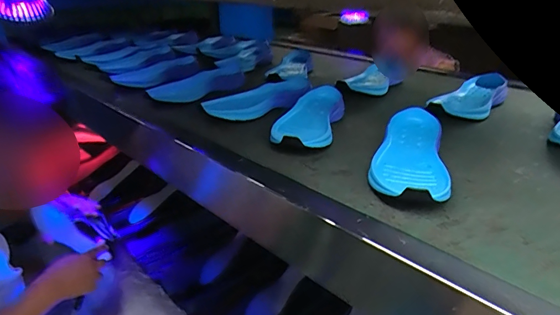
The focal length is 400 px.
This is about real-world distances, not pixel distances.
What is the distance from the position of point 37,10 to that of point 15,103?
261mm

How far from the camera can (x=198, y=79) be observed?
3.137 ft

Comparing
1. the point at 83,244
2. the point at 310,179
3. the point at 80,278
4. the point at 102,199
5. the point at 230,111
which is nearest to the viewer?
the point at 310,179

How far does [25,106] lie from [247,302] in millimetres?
622

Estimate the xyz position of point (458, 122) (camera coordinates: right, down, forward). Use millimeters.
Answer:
(326, -64, 734)

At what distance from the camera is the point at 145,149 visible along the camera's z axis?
1.02 meters

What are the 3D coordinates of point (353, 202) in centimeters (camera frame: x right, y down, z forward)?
(8.8, 5.4, 48.0)

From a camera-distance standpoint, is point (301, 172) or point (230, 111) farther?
point (230, 111)

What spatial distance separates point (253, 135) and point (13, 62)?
0.42 metres

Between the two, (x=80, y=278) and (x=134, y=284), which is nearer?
(x=80, y=278)

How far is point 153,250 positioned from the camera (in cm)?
114.1

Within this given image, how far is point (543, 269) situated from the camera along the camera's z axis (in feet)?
1.22

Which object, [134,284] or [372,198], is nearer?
[372,198]

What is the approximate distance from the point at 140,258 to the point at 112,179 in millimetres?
413

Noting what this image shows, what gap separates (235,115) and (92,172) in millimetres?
1010

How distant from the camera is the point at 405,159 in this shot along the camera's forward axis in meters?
0.56

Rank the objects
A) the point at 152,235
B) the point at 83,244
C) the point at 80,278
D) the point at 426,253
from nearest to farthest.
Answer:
the point at 426,253 → the point at 80,278 → the point at 83,244 → the point at 152,235

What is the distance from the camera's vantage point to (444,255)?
39.0cm

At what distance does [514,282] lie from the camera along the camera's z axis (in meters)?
0.35

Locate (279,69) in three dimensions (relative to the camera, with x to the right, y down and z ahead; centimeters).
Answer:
(-0.1, -23.1, 105.9)

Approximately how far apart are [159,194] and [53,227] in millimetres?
465

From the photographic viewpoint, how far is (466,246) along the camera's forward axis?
408 millimetres

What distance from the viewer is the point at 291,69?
1075mm
